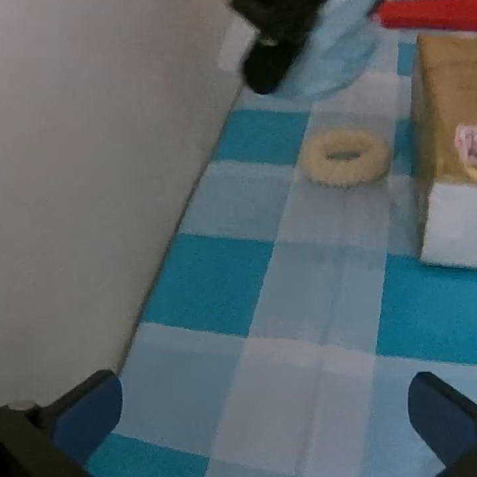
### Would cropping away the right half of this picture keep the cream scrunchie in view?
no

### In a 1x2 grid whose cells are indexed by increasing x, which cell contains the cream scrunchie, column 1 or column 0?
column 1

